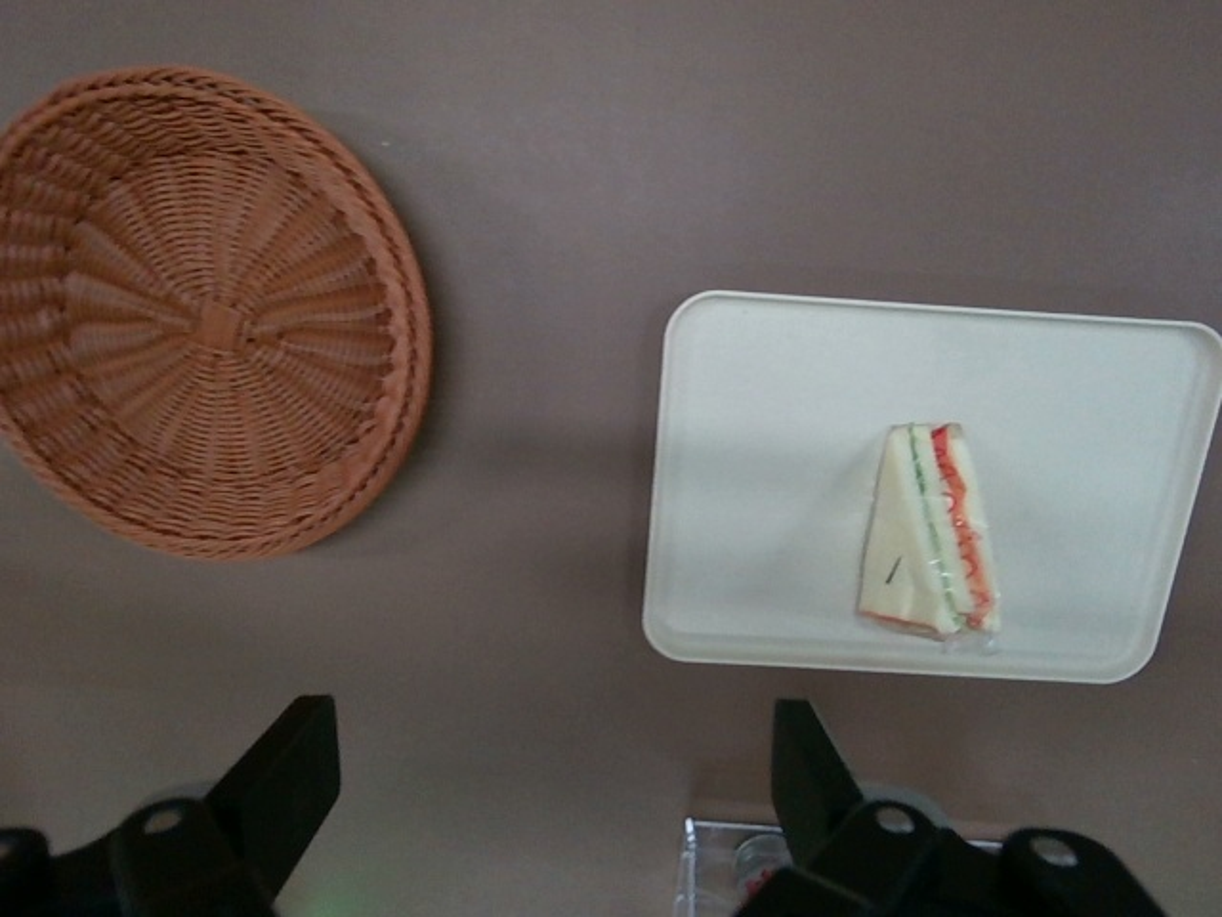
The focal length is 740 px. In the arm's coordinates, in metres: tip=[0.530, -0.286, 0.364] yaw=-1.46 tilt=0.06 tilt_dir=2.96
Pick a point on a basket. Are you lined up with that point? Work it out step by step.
Basket: pixel (218, 335)
Where the gripper would land: (603, 431)
Offset right in the image ≈ -0.251 m
Offset up in the image ≈ 0.069 m
Image right, in the arm's axes = (cos(yaw), sin(yaw)) = (cos(-1.46), sin(-1.46)) = (0.111, -0.994)
Image up, in the arm's axes = (-sin(yaw), cos(yaw)) = (0.994, 0.111)
Move = offset right · image right + offset up · image up = -0.251 · (0.111, -0.994) + 0.069 · (0.994, 0.111) = (0.041, 0.257) m
Goal = tip + move = (0.530, -0.286) + (0.041, 0.257) = (0.571, -0.029) m
Length of the move = √(0.041² + 0.257²) = 0.260 m
Lined up (within 0.02 m)? 0.260 ≥ 0.02, so no
